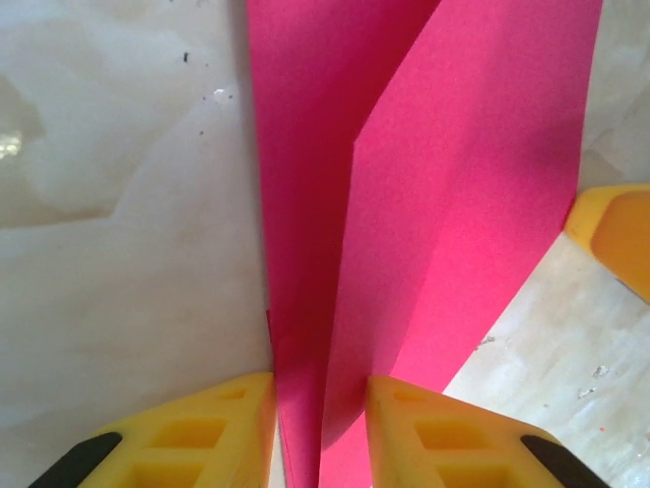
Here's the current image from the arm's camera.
The spot at pixel (x=558, y=137) appears at a camera distance of 10.7 cm.
The distance from the camera to the spot at pixel (x=550, y=294) comes out to 13.0 cm.
The image puts the spot at pixel (x=228, y=125) at a depth of 7.1 cm.
The camera depth at the spot at pixel (x=132, y=307) is 7.4 cm.
From the camera's viewpoint, the closer of the spot at pixel (x=350, y=357) and the spot at pixel (x=187, y=143) is the spot at pixel (x=187, y=143).
Seen from the camera, the spot at pixel (x=341, y=240) lies at a depth of 8.8 cm.
